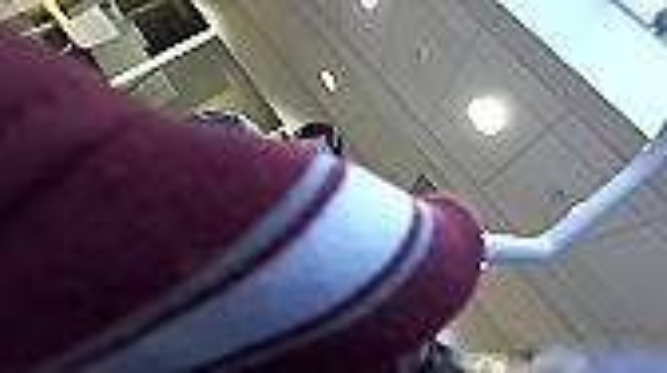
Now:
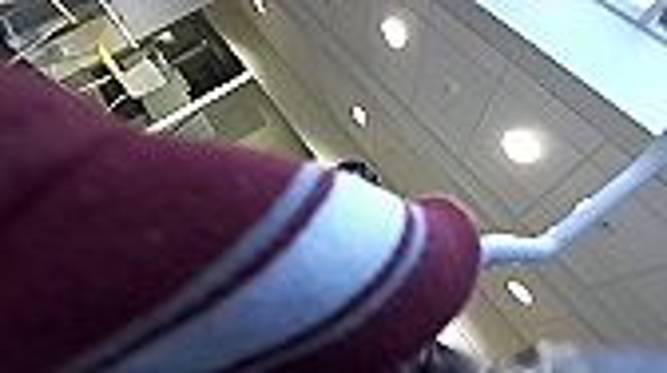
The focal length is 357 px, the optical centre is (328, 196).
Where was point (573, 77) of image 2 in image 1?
[543, 45]
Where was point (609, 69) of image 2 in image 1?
[576, 39]
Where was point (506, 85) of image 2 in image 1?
[476, 51]
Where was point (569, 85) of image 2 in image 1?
[538, 54]
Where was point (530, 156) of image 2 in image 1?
[494, 125]
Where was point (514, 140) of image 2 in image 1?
[479, 109]
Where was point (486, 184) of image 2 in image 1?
[452, 153]
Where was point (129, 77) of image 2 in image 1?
[75, 26]
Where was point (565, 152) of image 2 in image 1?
[528, 122]
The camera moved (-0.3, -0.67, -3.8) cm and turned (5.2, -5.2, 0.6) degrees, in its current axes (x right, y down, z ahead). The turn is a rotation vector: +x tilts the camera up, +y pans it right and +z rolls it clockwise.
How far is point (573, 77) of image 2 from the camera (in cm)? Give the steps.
In image 1: (543, 45)
Lens distortion: small
With the camera's turn undone = (543, 45) rotated by (-5.2, 5.2, -0.6) degrees = (580, 72)
Parallax in x = 580 - 573 = 7 px, too small to triangulate
Estimated depth ≈ 162.3 cm
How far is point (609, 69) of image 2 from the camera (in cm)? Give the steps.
In image 1: (576, 39)
Lens distortion: small
With the camera's turn undone = (576, 39) rotated by (-5.2, 5.2, -0.6) degrees = (615, 64)
Parallax in x = 615 - 609 = 6 px, too small to triangulate
Estimated depth ≈ 160.7 cm
